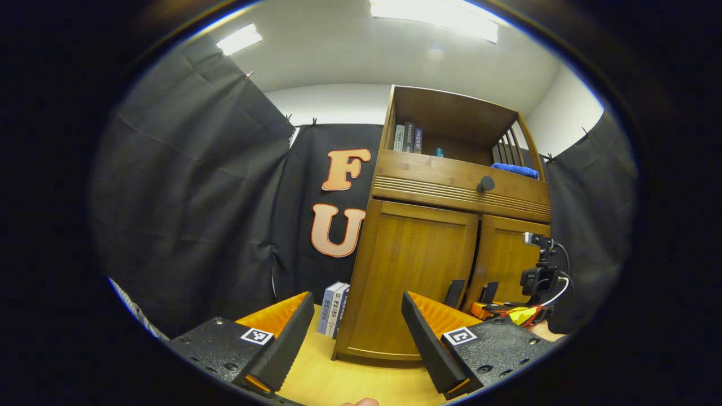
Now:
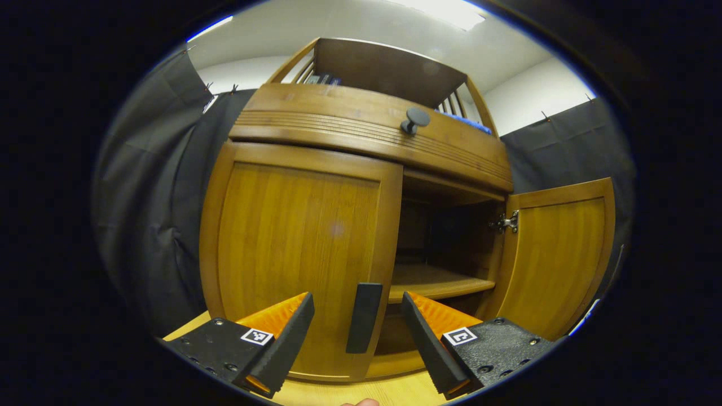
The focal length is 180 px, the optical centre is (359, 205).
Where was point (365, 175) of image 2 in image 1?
[458, 221]
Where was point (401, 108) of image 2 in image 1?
[477, 173]
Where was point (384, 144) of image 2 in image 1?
[468, 201]
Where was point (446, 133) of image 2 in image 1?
[505, 188]
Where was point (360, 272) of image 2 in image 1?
[452, 276]
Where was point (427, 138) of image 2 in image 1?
[493, 194]
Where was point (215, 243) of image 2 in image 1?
[367, 261]
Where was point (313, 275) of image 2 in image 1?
[426, 278]
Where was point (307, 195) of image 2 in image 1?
[428, 234]
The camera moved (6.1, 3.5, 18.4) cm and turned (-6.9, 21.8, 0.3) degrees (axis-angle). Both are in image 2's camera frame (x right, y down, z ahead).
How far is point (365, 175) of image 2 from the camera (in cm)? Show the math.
Match in image 1: (458, 221)
Lens distortion: too large to triangulate
Depth by eye ≈ 21.2 cm
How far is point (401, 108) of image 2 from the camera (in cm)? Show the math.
Match in image 1: (477, 173)
Lens distortion: too large to triangulate
Depth by eye ≈ 23.6 cm
